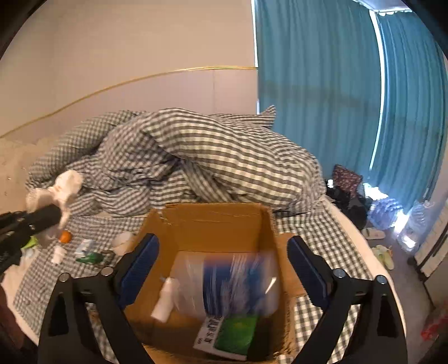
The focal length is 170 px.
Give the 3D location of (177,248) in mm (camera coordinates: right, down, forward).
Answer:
(-119, 158, 420)

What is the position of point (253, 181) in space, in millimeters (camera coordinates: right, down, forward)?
(56, -13, 338)

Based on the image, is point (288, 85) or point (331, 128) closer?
point (288, 85)

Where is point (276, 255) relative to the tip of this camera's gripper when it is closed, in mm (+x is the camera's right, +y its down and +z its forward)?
(77, 64, 108)

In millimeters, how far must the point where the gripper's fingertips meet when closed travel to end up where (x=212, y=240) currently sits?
282

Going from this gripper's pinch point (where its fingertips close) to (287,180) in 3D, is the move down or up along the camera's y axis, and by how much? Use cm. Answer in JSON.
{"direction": "up", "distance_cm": 5.2}

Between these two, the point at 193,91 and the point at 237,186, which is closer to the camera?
the point at 237,186

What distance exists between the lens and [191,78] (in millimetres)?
1101

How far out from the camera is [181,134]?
1.243ft

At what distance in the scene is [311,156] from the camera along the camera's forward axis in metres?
0.453

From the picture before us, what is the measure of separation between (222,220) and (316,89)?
4.934ft

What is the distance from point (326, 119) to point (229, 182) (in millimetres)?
1527

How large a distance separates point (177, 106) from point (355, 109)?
67.94 inches

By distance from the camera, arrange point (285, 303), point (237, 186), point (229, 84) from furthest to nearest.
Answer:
point (229, 84), point (237, 186), point (285, 303)

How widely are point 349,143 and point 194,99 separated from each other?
1611 mm

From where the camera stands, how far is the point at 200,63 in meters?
1.043

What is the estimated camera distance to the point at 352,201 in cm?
146.5

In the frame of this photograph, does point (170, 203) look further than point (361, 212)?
No

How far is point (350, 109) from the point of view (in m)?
1.272

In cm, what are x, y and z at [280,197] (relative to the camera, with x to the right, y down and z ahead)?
(11.6, 1.8, 34.5)

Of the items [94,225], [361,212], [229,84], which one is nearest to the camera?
[94,225]

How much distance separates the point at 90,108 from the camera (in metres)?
1.102

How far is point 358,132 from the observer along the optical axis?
1.391m

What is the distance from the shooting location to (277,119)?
133.9 centimetres

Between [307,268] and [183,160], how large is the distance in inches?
18.52

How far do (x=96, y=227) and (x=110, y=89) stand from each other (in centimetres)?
122.0

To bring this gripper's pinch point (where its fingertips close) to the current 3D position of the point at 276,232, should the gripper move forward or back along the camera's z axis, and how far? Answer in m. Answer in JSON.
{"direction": "forward", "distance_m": 0.137}
